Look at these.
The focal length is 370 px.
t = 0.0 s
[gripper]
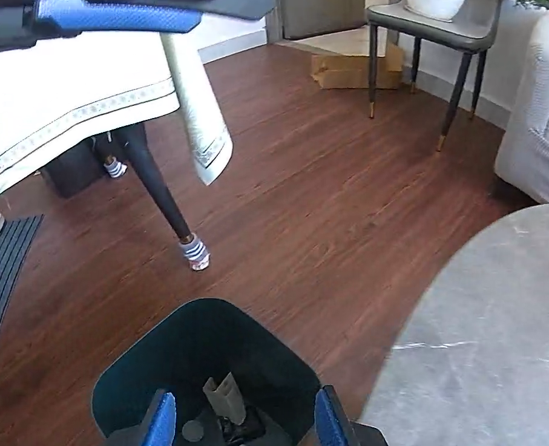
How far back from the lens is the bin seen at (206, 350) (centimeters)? 52.0 centimeters
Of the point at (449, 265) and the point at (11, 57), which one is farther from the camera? the point at (11, 57)
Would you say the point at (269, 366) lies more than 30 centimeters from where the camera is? yes
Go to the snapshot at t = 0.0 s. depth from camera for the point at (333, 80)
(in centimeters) 157.0 centimeters
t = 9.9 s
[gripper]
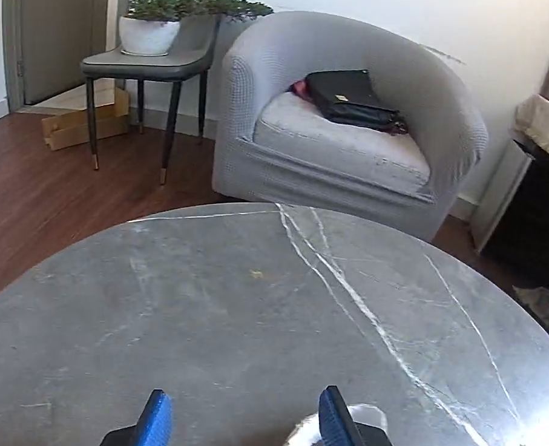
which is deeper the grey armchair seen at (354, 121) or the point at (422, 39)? the point at (422, 39)
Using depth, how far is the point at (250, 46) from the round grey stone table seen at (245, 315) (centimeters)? 84.5 centimeters
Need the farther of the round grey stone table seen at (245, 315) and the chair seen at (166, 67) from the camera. the chair
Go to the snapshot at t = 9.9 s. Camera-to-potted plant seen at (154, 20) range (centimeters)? 107.8 centimeters
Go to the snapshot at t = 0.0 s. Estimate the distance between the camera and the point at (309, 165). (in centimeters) 114.4 centimeters
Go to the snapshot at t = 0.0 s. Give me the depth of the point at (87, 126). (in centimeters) 45.8 centimeters
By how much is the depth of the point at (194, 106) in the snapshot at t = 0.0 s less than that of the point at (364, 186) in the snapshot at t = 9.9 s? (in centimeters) 44.7 centimeters
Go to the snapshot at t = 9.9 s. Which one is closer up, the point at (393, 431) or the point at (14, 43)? the point at (393, 431)
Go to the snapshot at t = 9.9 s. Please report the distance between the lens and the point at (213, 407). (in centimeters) 15.7 centimeters
